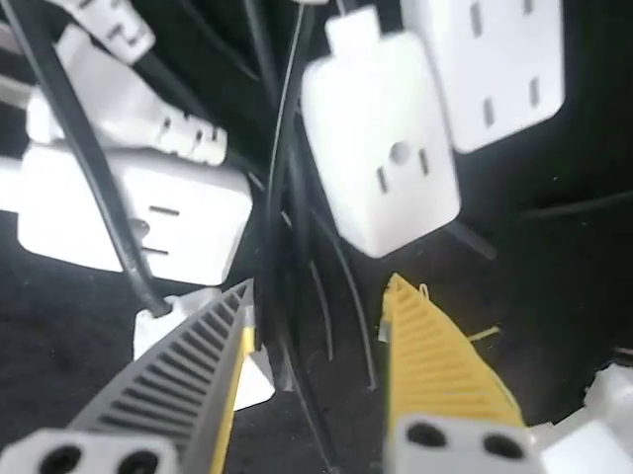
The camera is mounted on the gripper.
is the socket near (382,159) closer than 20 centimeters to the camera
=> Yes.
Give the range difference of the spot at (553,164) relative to the spot at (466,435). Give it in centimeters.
=> 7.0
The plug near (109,26) closer than 4 centimeters to the lens?
=> No.
Estimate the true distance between the socket near (382,159) and the plug near (109,26). Give it in centimeters.
=> 6.5
Can you see whether the spot at (494,447) or the spot at (201,205) is farther from the camera?
=> spot at (201,205)
delta depth the spot at (322,412) vs the spot at (408,240)? Give it in centimeters.
=> 7.4
distance from camera to the spot at (156,143)? Give it in centimeters.
=> 10.3
